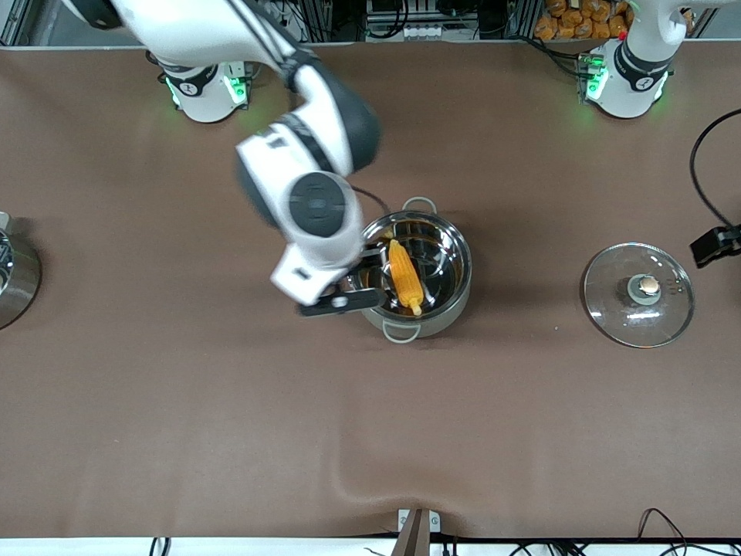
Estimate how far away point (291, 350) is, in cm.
107.9
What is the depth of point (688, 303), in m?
1.091
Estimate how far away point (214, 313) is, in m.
1.111
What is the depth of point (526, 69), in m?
1.308
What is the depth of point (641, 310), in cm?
108.2
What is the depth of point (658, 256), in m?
1.130
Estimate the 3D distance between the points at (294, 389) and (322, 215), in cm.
62.1
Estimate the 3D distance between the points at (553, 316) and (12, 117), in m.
1.434
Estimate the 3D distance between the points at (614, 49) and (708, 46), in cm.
34.3
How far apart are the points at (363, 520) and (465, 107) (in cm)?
96.8
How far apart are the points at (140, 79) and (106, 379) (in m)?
0.788
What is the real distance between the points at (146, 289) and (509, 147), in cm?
90.9
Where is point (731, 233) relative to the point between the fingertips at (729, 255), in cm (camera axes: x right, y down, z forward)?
-5.6, -2.2, -9.4
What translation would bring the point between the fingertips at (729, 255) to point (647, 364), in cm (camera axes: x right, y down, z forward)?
4.2, 21.3, 33.6
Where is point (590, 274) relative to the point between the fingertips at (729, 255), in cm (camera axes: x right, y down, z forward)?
-5.6, 2.4, 40.1
